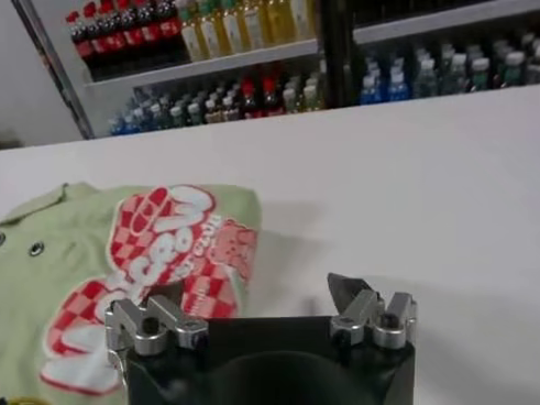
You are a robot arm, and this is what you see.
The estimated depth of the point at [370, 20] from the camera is 41.7 in.
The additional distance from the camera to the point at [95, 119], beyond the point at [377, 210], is 74.3 in.
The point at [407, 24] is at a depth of 40.0 in.
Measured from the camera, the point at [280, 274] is 10.2 in away.
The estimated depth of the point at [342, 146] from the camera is 14.7 in.
